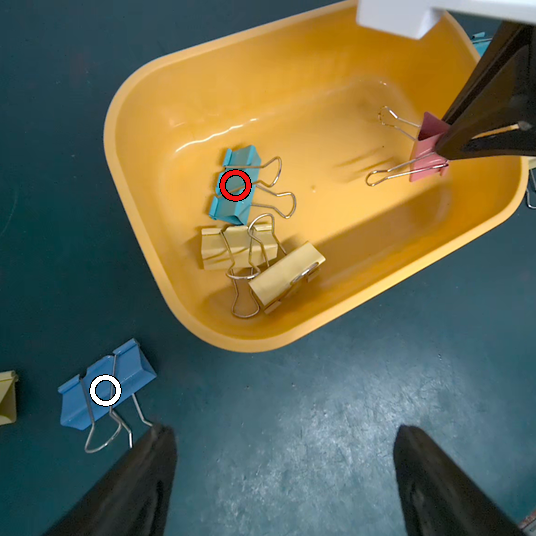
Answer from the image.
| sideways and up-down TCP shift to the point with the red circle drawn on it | left 1.4 inches / up 1.5 inches |
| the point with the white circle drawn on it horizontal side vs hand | left |
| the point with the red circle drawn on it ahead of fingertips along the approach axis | 6.4 inches |
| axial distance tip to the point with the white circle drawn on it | 2.9 inches |
